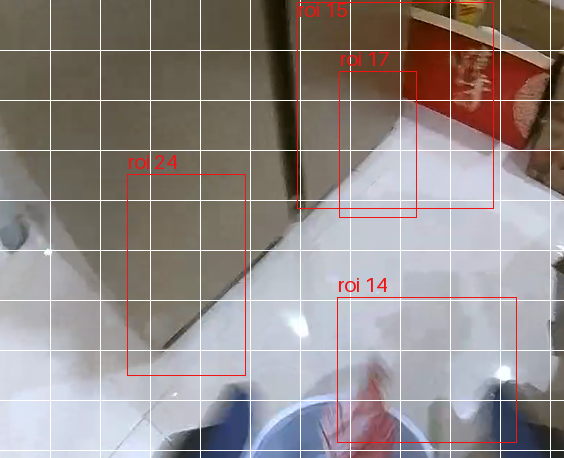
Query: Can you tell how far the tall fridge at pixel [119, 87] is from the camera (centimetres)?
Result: It's about 51.6cm away.
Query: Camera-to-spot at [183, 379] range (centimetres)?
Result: The depth is 83.8cm.
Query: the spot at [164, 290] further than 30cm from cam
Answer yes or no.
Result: yes
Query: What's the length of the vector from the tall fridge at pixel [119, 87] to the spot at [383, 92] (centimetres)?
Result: Straight line: 74.1cm.
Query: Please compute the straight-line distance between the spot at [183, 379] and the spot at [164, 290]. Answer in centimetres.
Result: Around 19.5cm, point to point.
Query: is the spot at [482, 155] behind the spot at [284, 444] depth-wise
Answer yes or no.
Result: yes
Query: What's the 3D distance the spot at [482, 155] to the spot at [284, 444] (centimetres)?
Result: Roughly 95.9cm.
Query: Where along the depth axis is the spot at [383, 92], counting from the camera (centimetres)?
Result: Close to 107.2cm.
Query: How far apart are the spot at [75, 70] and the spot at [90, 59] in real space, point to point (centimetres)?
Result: Around 2.3cm.
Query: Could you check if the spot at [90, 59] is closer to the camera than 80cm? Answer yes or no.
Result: yes
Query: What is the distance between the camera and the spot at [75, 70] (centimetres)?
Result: Looks like 45.5cm.
